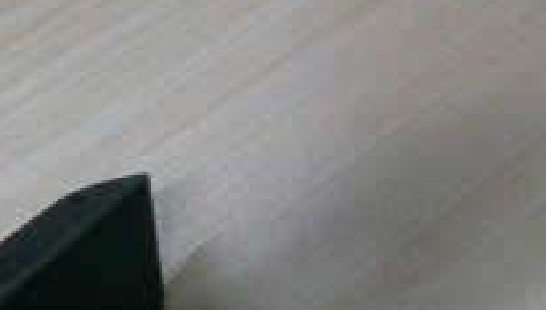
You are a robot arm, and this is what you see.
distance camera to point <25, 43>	135 mm
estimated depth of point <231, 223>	108 mm
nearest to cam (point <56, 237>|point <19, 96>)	Point <56, 237>
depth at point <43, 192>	118 mm
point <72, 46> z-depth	133 mm
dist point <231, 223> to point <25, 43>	64 mm
